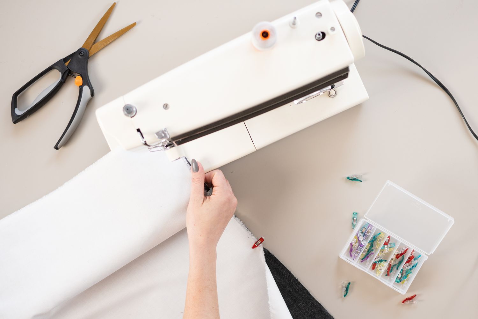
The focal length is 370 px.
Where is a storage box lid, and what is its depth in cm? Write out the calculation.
Pixel: (409, 218)
Edges: (375, 199), (444, 236)
Size in the image = √((444 - 375)² + (236 - 199)²) = 78 px
Real size ≈ 11.8 cm
Depth = focal length × real size / size in the image = 370 × 11.8 / 78 = 56.0 cm
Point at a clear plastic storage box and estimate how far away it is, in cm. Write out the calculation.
Pixel: (402, 234)
Edges: (364, 270), (428, 204)
Size in the image = √((428 - 364)² + (270 - 204)²) = 92 px
Real size ≈ 13.9 cm
Depth = focal length × real size / size in the image = 370 × 13.9 / 92 = 55.9 cm
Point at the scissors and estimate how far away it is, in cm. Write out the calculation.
Pixel: (64, 71)
Edges: (16, 123), (114, 2)
Size in the image = √((114 - 16)² + (123 - 2)²) = 156 px
Real size ≈ 23.7 cm
Depth = focal length × real size / size in the image = 370 × 23.7 / 156 = 56.2 cm
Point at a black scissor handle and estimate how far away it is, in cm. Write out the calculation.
Pixel: (83, 93)
Edges: (57, 149), (85, 48)
Size in the image = √((85 - 57)² + (149 - 48)²) = 105 px
Real size ≈ 15.8 cm
Depth = focal length × real size / size in the image = 370 × 15.8 / 105 = 55.7 cm
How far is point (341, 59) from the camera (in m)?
0.392
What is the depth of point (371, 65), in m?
0.565
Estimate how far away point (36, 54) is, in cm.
58.7
